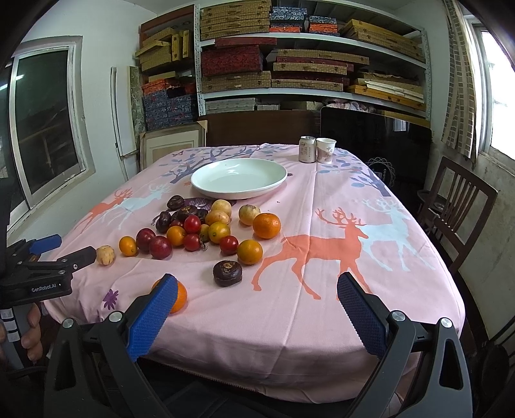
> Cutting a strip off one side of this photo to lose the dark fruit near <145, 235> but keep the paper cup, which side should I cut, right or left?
left
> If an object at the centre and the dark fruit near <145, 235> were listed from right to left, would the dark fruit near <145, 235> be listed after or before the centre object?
after
